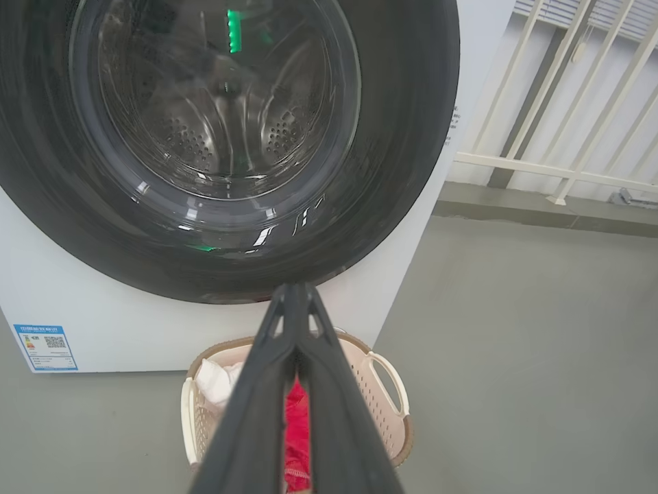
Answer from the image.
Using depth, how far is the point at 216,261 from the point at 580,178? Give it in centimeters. 180
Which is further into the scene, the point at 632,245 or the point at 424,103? point at 632,245
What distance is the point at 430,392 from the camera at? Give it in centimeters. 65
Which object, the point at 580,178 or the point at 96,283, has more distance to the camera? point at 580,178
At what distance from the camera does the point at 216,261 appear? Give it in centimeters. 41
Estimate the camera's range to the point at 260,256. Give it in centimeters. 42
